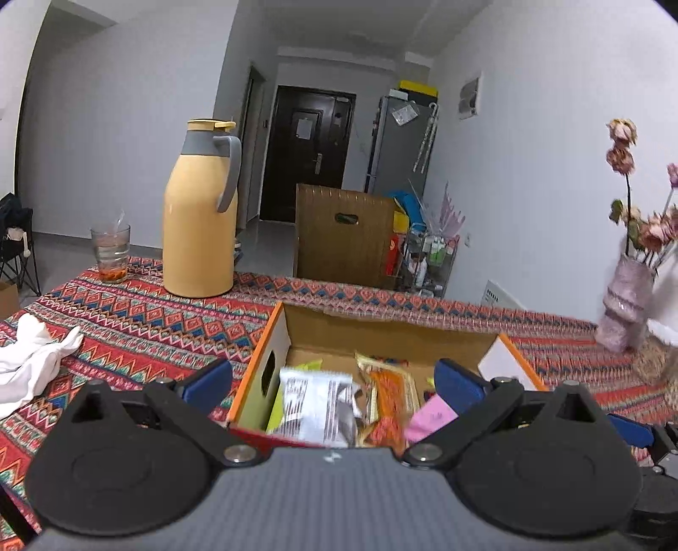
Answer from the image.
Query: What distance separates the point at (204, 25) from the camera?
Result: Approx. 1878 mm
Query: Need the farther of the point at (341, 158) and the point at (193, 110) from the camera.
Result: The point at (341, 158)
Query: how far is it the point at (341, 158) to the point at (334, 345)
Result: Approx. 4455 mm
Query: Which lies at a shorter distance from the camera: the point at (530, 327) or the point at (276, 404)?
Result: The point at (276, 404)
